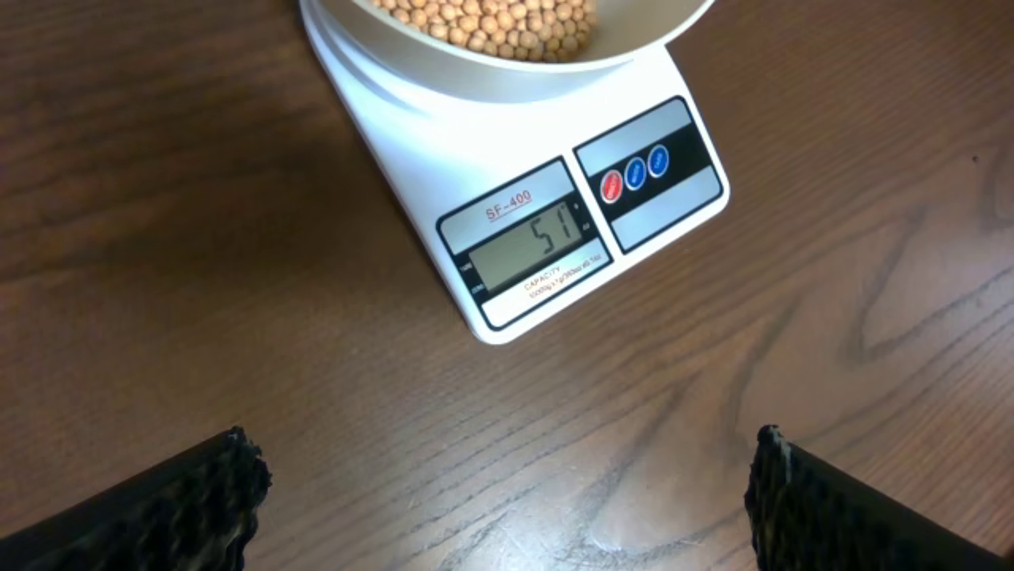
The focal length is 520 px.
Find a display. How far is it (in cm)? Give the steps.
Pixel: (547, 232)
Edge pixels: (479, 272), (573, 219)
Span in the image = √((573 - 479)² + (272 - 219)²) = 108 px
Real span ≈ 5.0 cm
Depth = focal length · real span / span in the image = 520 · 5.0 / 108 = 24.1 cm
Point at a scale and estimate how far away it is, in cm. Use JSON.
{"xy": [555, 187], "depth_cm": 23.2}
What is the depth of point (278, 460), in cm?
21.0
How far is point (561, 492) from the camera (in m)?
0.238
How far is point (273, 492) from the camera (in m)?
0.208
